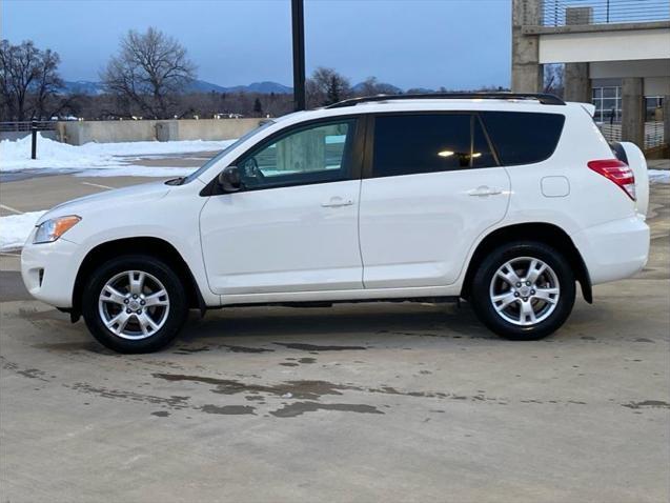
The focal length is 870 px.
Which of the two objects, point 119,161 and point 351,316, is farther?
point 119,161

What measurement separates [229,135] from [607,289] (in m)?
43.5

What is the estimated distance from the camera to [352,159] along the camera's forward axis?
6691 mm

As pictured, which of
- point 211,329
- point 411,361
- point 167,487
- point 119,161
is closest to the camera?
point 167,487

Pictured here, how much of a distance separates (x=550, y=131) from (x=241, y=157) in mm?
2420

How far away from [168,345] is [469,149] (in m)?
2.81

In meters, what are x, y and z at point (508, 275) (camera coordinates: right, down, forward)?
(1.34, 0.18, 6.68)

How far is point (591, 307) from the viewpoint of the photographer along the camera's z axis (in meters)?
7.96

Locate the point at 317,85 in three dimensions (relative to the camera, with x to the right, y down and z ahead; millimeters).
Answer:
(-1149, -10651, 55782)

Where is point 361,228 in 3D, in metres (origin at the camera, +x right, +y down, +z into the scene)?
(0.20, -0.17, 6.57)

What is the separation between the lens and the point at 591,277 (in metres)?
6.70

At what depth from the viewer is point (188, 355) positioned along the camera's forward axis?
660 centimetres

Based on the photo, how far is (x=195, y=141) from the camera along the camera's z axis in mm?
46630

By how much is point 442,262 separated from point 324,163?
1.18m

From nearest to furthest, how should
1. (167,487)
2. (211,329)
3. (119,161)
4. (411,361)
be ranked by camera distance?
(167,487)
(411,361)
(211,329)
(119,161)

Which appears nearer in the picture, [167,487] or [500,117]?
[167,487]

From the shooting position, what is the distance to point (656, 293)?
8576 mm

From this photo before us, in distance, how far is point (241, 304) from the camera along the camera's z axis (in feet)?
21.9

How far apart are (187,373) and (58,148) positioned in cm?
2944

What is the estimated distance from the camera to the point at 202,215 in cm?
655

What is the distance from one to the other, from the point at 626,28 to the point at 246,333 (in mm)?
22361

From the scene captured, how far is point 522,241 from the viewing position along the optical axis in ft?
22.1

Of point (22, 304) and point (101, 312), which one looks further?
point (22, 304)
